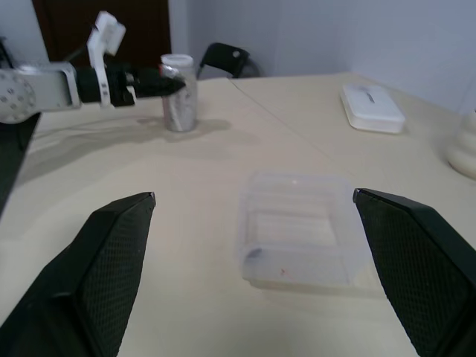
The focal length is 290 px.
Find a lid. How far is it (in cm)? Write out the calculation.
Pixel: (169, 59)
Edge pixels: (161, 60), (193, 60)
Span in the image = 193 − 161 = 32 px
Real span ≈ 4.6 cm
Depth = focal length × real span ÷ span in the image = 290 × 4.6 ÷ 32 = 41.7 cm
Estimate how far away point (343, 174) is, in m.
0.377
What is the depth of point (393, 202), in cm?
8.1
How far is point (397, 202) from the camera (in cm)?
7.9
